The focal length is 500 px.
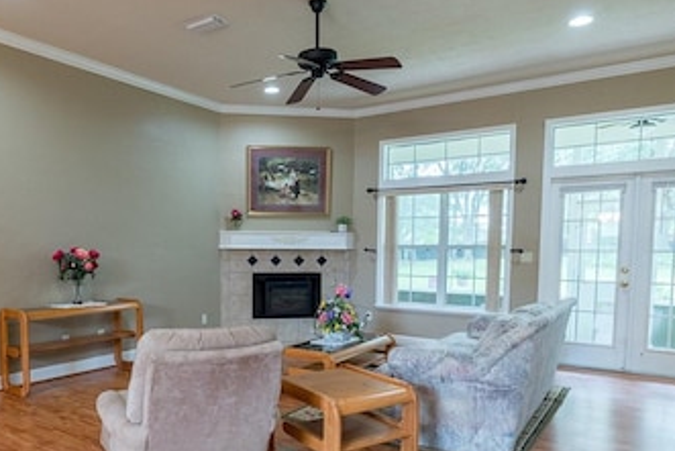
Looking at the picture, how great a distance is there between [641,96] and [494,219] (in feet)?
5.75

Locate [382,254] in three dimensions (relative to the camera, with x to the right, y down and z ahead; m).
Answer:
(0.54, 0.43, 6.86)

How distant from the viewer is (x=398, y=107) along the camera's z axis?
6.82 metres

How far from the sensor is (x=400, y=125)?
6.82 metres

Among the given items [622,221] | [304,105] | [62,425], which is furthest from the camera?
[304,105]

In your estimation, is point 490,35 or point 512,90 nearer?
point 490,35

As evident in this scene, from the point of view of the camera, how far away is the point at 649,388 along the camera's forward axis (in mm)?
4981

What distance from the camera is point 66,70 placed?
482 cm

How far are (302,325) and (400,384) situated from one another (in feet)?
12.8

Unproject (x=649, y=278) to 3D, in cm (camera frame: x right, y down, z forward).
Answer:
(308, 59, 559)

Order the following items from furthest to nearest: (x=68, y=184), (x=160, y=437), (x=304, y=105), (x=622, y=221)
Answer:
(x=304, y=105)
(x=622, y=221)
(x=68, y=184)
(x=160, y=437)

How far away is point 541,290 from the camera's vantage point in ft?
19.4

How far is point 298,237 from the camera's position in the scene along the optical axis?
261 inches

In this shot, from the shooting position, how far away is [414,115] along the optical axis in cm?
677

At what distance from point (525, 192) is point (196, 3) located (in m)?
4.03

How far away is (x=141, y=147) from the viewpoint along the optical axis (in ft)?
18.3

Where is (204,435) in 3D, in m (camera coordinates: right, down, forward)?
(-0.59, 0.93, 2.07)

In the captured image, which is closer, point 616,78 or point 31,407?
point 31,407

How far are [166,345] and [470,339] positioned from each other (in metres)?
2.97

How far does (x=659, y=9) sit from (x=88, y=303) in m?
5.49

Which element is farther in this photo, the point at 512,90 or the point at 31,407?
the point at 512,90

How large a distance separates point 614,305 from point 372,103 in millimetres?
3611

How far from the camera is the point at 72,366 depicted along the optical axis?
4.64 metres
